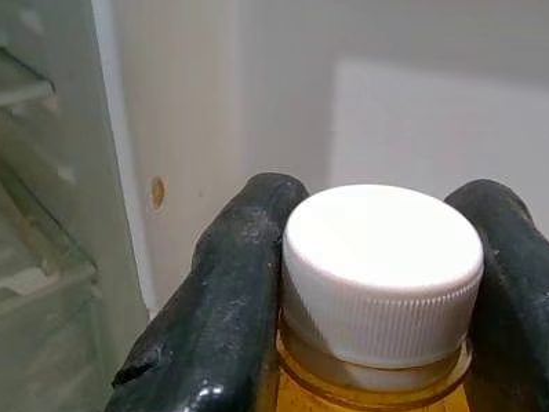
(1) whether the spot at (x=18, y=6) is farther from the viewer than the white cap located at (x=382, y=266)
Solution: yes
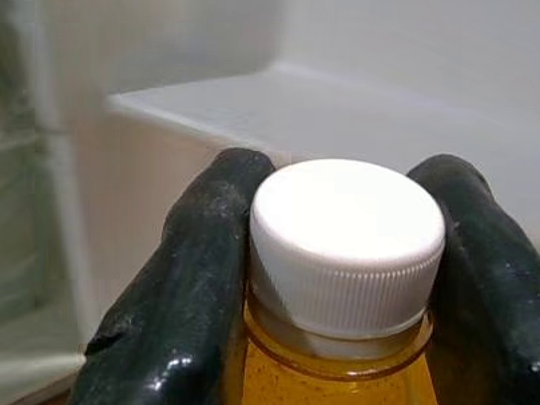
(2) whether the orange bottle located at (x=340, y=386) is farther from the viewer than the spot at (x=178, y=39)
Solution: no
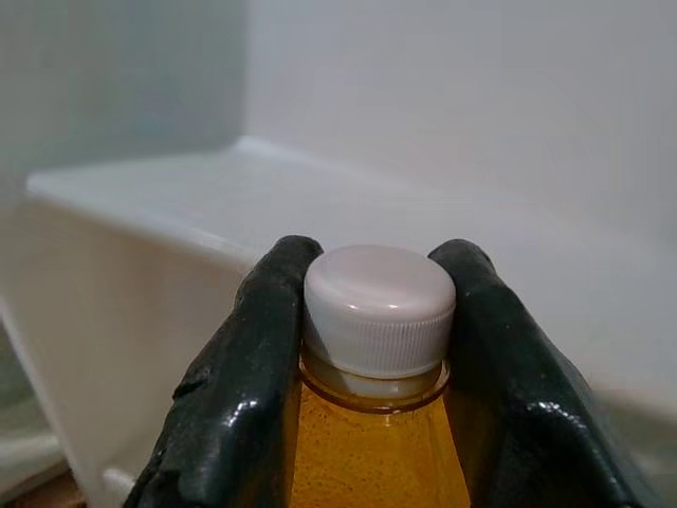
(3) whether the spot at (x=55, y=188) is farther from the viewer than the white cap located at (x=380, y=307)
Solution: yes
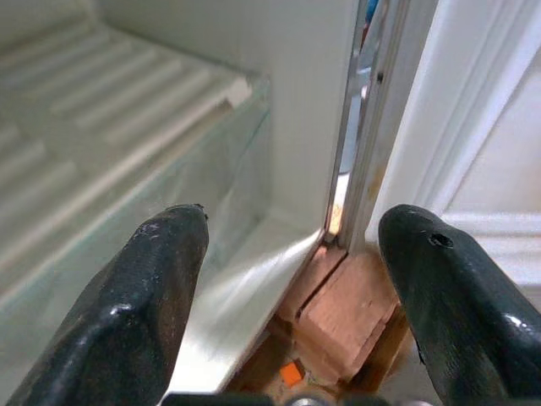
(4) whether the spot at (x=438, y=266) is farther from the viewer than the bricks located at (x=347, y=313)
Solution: no
